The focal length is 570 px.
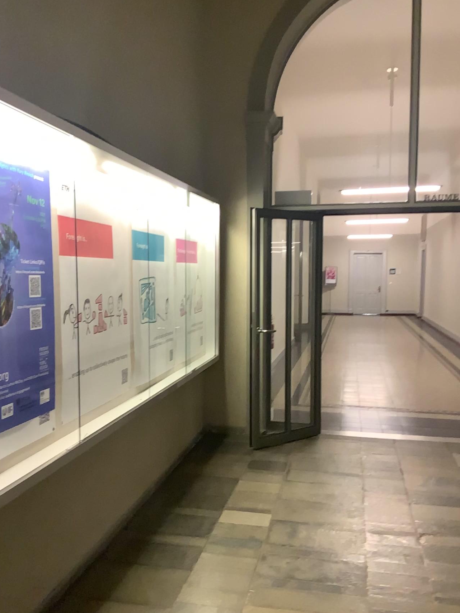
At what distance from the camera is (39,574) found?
100 inches

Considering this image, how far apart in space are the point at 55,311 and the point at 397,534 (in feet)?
7.65

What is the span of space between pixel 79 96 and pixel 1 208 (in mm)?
976

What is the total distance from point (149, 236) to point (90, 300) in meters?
0.90

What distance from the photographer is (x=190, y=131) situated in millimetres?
4568

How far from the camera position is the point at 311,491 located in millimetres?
3979

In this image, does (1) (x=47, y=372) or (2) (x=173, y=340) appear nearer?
(1) (x=47, y=372)

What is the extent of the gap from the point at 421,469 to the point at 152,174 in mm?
2946

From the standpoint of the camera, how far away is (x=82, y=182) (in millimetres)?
2792

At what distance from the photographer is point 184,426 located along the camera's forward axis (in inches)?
184

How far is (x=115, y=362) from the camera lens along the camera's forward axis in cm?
327

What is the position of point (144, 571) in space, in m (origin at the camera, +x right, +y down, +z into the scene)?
(-0.44, 1.37, 2.93)

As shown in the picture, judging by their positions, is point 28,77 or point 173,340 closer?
point 28,77

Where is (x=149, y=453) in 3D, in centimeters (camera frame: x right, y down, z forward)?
(-55, 100, 387)

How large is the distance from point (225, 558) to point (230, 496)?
820 millimetres

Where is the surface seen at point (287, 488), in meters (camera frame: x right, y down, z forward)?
(0.40, 1.29, 4.03)

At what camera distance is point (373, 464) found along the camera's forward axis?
4486 mm

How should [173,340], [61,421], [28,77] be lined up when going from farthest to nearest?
[173,340] → [61,421] → [28,77]

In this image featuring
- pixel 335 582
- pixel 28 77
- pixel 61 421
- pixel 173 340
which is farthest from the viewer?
pixel 173 340

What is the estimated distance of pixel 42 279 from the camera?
246cm

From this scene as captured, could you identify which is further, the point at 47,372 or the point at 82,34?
the point at 82,34

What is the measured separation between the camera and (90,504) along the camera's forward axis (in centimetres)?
304

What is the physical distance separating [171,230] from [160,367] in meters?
0.98
